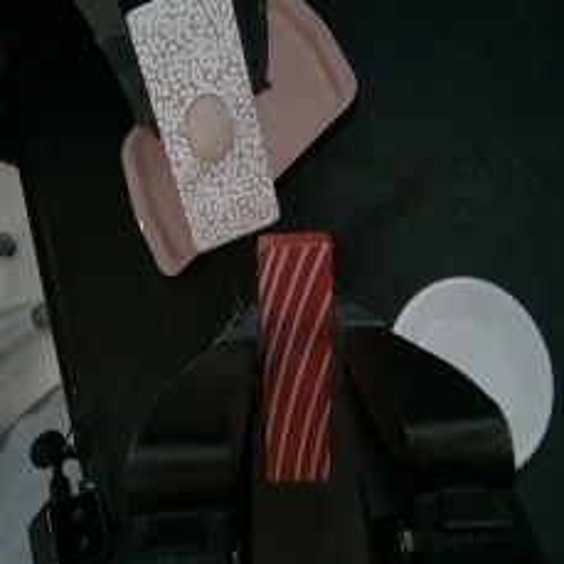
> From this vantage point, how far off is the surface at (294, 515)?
28.2 cm
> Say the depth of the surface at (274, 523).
28.6 cm
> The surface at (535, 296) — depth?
26.6 cm
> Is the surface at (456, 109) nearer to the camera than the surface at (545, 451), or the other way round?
the surface at (545, 451)
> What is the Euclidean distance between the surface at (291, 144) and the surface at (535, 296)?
22.2 cm
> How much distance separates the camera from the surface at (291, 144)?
37.0 cm
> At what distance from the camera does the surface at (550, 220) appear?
27.5 cm
